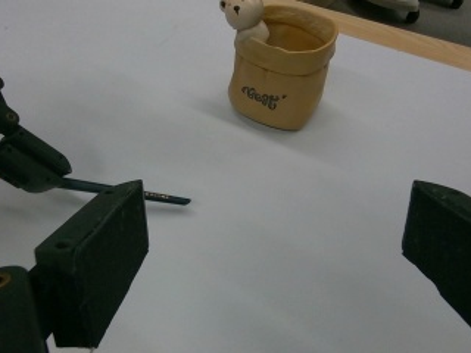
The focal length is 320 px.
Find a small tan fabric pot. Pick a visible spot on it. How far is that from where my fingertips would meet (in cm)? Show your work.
Where the fingertips would meet: pixel (271, 194), depth ≈ 11.2 cm
Small tan fabric pot: pixel (280, 65), depth ≈ 22.9 cm
Ahead = object depth - fingertip depth = 22.9 - 11.2 = 11.7 cm
Right of the fingertips ≈ 1.5 cm
Down from the fingertips ≈ -8.6 cm
Distance = √(ahead² + right² + down²) = √(11.7² + 1.5² + (-8.6)²) = 14.6 cm
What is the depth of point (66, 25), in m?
0.394
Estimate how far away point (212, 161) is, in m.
0.258
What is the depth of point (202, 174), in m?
0.249
